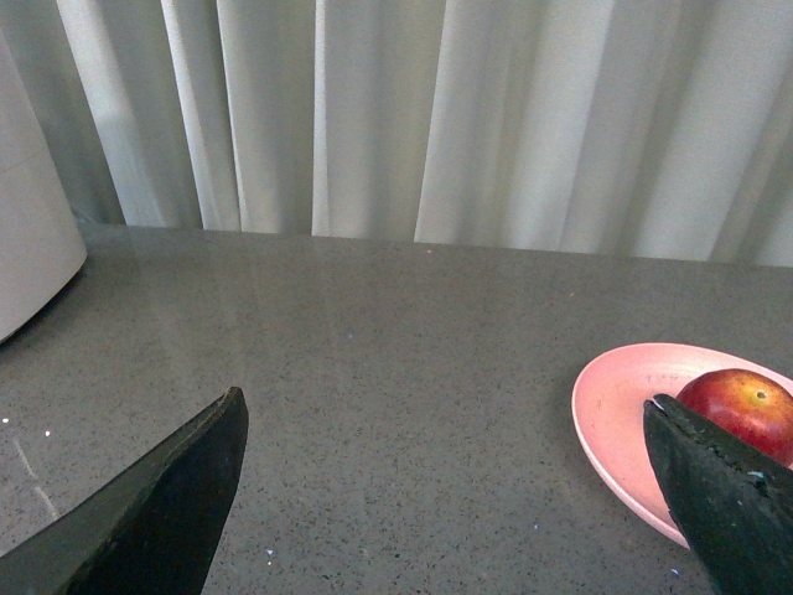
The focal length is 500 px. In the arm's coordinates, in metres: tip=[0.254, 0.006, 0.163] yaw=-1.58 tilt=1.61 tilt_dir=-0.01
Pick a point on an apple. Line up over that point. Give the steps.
Apple: at (741, 402)
Where the gripper would land: below the picture
Error right in the picture ~ 0.237 m
Error up in the picture ~ 0.191 m
Picture right, in the arm's axes = (cos(yaw), sin(yaw)) = (cos(-1.58), sin(-1.58)) = (-0.009, -1.000)
Picture up, in the arm's axes = (-sin(yaw), cos(yaw)) = (1.000, -0.009)
Move = error right * picture right + error up * picture up = 0.237 * (-0.009, -1.000) + 0.191 * (1.000, -0.009) = (0.189, -0.239) m
Goal = tip + move = (0.254, 0.006) + (0.189, -0.239) = (0.443, -0.233) m
Length of the move = sqrt(0.189**2 + (-0.239)**2) = 0.305 m
Lined up to begin with (within 0.02 m)? 0.305 >= 0.02, so no
